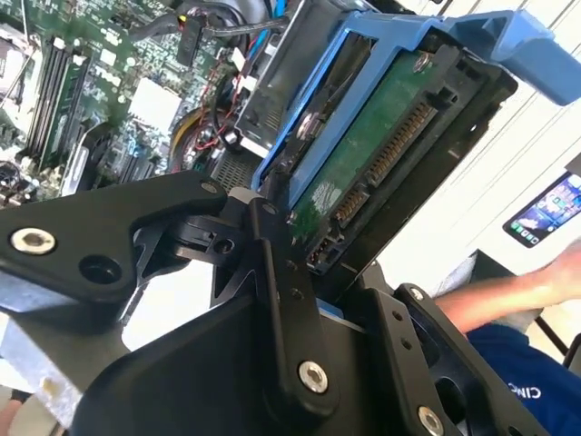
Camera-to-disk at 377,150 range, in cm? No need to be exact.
10
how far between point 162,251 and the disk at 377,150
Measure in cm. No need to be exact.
7
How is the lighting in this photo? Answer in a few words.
Bright, with some washed-out areas
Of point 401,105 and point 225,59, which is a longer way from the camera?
point 225,59
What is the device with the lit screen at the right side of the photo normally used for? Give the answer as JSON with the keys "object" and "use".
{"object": "smartphone", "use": "making calls, sending messages and running apps"}
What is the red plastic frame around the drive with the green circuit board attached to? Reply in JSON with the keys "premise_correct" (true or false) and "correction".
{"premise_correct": false, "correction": "The plastic frame around the drive is blue, not red."}
